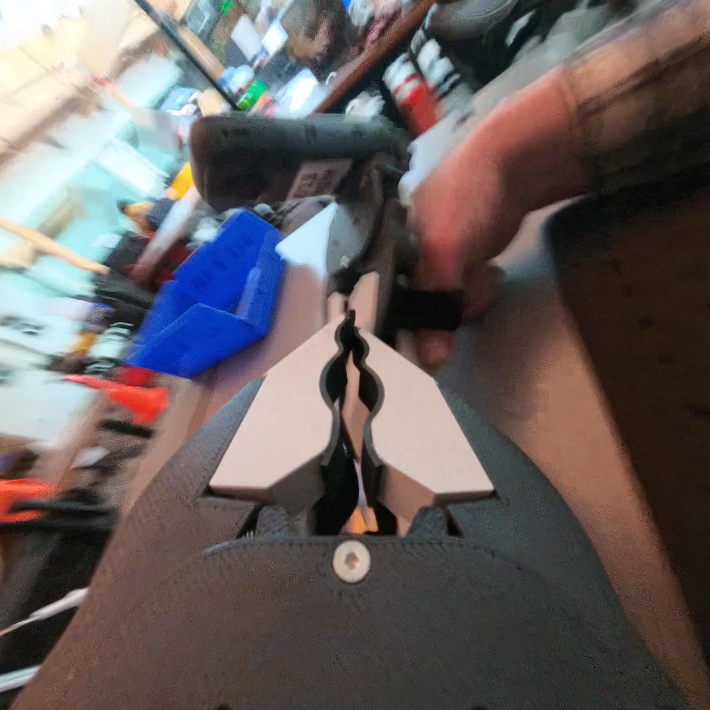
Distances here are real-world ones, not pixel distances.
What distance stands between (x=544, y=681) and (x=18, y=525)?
59.26 inches

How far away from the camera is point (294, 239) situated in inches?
22.12

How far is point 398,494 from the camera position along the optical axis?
0.226 feet

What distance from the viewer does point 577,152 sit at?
15.9 centimetres

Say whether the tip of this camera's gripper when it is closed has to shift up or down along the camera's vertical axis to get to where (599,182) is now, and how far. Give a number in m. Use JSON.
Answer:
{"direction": "up", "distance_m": 0.084}

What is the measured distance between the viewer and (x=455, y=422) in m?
0.080

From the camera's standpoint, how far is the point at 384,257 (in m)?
0.143

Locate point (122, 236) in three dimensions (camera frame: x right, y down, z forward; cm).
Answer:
(-208.3, -106.1, 267.4)

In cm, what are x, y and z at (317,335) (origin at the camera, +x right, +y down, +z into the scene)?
(-1.5, -0.8, 11.8)

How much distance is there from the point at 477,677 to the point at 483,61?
1.944 metres

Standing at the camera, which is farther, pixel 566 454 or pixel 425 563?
pixel 566 454

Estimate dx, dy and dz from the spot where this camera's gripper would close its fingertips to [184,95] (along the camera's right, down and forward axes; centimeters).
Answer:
(-140.4, -211.8, 229.9)

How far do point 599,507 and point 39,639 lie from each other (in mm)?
1610

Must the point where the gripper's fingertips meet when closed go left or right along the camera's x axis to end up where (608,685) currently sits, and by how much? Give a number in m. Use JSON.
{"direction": "right", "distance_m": 0.032}

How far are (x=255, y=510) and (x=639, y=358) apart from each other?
17.7cm

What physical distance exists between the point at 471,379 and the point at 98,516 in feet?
5.273

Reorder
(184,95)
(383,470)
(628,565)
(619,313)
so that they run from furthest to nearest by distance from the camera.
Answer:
(184,95), (619,313), (628,565), (383,470)

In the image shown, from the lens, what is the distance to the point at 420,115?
62.43 inches

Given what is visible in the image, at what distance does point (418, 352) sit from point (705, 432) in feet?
0.386

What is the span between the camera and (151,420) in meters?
2.967

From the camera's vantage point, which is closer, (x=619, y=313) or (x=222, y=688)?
(x=222, y=688)

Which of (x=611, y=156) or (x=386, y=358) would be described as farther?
(x=611, y=156)

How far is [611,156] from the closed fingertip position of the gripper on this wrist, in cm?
16.2

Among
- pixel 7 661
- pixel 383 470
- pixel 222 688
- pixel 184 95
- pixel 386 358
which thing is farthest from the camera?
pixel 184 95

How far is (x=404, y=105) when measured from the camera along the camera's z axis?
1.245 meters

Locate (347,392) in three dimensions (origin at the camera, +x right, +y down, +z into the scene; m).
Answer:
(-0.004, 0.020, 0.162)

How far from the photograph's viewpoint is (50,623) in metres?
0.969
